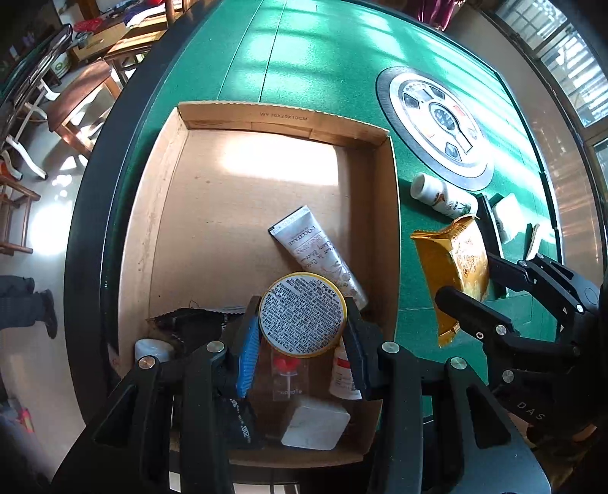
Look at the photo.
From this vantage point, how far off is the spot at pixel <295, 380>?
[A] 598 mm [B] 154 mm [C] 78 mm [D] 304 mm
[B] 154 mm

I want to know how far the silver tube at <317, 249> is from the camera.
[A] 291 mm [B] 171 mm
[B] 171 mm

For the cardboard box at <281, 121> and the dark sachet at <189, 323>, whose distance to the camera is larger?
[A] the dark sachet [B] the cardboard box
[B] the cardboard box

Could you check if the small white bottle at <342, 374> is closer to the camera than 300 mm?
[A] Yes [B] No
[A] Yes

depth from camera for the round yellow tin at <303, 315>
[A] 142 mm [B] 96 mm
[B] 96 mm

distance camera the white block at <315, 427>
[A] 136 mm [B] 266 mm [C] 520 mm [D] 70 mm
[A] 136 mm

